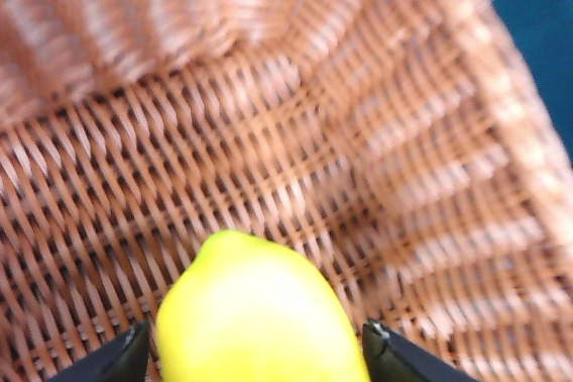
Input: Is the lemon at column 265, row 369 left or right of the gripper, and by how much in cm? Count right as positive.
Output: +0.2
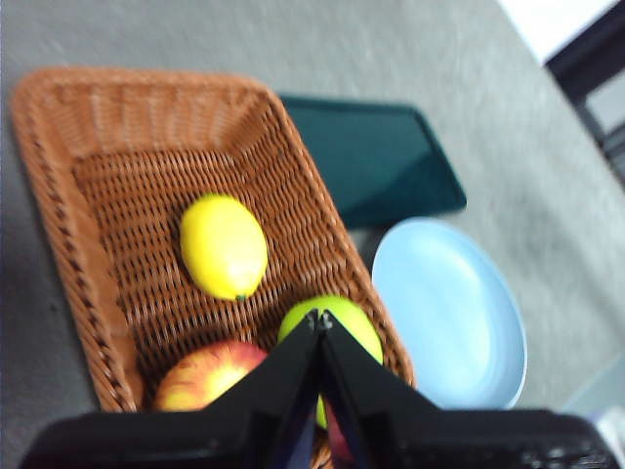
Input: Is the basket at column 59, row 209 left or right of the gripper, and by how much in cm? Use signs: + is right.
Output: -14.3
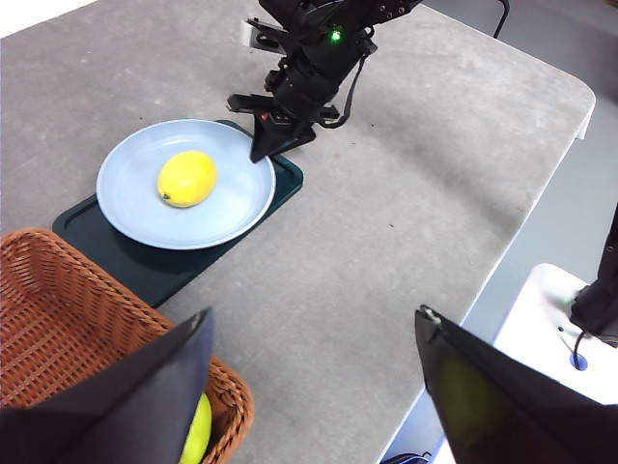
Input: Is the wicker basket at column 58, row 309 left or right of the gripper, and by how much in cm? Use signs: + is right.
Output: -25.1
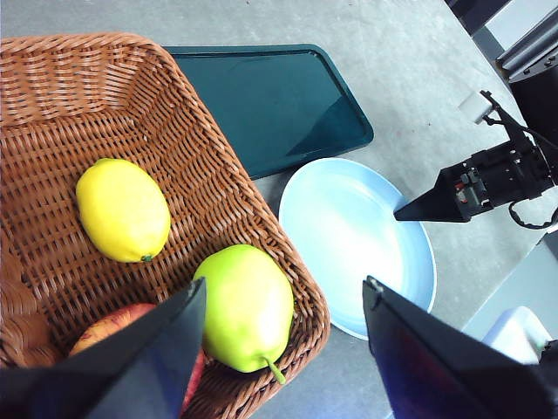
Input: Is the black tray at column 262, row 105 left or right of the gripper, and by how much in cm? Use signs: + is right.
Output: -2.6
